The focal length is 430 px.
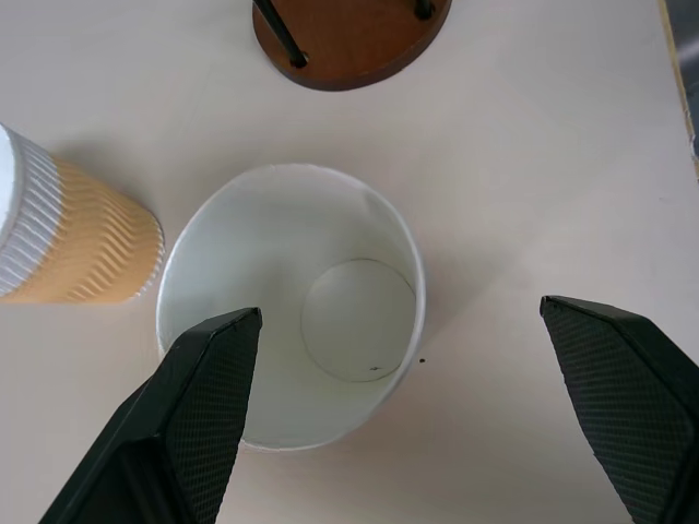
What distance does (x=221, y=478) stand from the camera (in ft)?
0.245

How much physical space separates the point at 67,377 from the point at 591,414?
247mm

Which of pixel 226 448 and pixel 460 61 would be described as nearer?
pixel 226 448

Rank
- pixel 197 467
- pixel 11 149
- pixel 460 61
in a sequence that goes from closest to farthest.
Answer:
1. pixel 197 467
2. pixel 11 149
3. pixel 460 61

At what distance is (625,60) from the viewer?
185mm

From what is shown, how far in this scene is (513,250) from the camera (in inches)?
7.27

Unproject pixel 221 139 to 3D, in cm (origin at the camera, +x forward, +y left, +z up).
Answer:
(23.0, 6.9, 6.8)

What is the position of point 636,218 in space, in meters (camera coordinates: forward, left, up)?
(0.175, -0.117, 0.019)

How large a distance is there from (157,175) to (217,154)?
38 millimetres

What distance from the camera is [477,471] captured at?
0.562 ft

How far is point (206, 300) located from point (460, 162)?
0.124 metres

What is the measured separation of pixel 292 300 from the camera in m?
0.193

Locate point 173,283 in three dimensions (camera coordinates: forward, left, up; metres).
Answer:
(0.143, 0.059, -0.006)

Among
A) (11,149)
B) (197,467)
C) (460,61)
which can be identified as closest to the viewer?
(197,467)

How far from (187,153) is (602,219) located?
206mm

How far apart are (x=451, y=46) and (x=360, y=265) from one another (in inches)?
4.41

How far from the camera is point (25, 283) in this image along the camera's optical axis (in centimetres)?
16.6

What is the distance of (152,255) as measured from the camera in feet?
0.730

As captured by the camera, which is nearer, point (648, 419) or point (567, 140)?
point (648, 419)

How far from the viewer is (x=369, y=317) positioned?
19.3 cm

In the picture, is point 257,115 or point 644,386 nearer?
point 644,386

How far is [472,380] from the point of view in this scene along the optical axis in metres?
0.179

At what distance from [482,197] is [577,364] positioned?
0.374 ft
